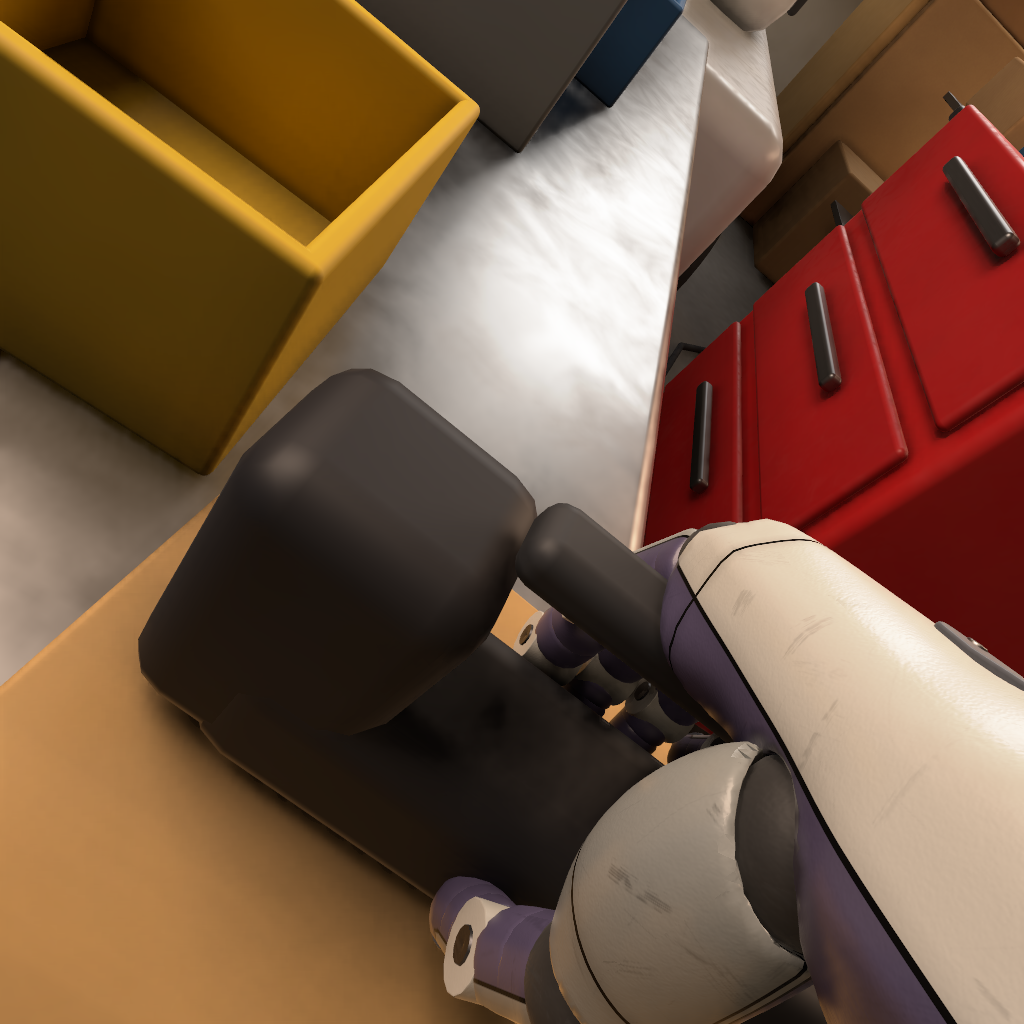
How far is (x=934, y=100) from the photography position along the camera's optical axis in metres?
3.557

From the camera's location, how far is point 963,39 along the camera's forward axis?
3.395 metres

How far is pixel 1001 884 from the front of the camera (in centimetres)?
6.5

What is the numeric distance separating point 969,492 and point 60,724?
952 mm

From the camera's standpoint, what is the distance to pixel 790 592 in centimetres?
11.1

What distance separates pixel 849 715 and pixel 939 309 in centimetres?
110.8

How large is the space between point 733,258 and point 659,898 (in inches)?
150.70

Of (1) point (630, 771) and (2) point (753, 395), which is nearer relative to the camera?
(1) point (630, 771)

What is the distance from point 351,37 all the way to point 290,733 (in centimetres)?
23.8

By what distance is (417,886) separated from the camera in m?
0.182

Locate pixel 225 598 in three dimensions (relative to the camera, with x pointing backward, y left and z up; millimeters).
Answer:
(-139, 50, -15)

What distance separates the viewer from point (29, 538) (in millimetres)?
186

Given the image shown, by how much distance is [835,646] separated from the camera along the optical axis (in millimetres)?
97

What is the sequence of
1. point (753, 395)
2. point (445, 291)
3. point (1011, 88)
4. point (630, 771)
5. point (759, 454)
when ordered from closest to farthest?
point (630, 771), point (445, 291), point (759, 454), point (753, 395), point (1011, 88)

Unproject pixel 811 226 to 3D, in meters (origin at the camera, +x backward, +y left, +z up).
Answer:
(-3.529, -1.337, 1.274)

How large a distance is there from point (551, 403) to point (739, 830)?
27.7 centimetres

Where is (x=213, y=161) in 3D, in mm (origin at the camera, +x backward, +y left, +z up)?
(-295, 111, 131)

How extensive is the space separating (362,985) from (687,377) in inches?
62.97

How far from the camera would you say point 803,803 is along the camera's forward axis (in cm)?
8.5

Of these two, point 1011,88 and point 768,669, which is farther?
point 1011,88

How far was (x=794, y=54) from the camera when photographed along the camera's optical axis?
5.897 m

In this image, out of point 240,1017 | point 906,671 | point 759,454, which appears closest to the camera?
point 906,671

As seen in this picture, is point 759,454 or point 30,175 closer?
point 30,175
